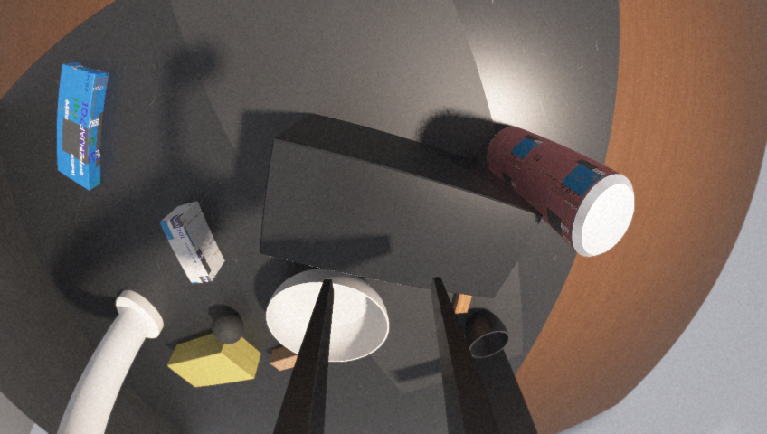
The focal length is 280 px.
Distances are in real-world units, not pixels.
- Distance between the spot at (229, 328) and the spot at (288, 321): 76mm
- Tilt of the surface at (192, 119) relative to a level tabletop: 0 degrees
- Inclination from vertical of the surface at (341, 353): 7 degrees
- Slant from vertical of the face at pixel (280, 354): 1 degree
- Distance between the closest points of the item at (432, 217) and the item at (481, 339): 131mm
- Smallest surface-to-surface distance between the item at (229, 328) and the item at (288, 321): 60mm
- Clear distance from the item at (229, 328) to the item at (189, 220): 65mm
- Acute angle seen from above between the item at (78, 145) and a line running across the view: 64 degrees
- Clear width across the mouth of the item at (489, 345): 50mm
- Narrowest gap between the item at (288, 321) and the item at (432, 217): 60mm
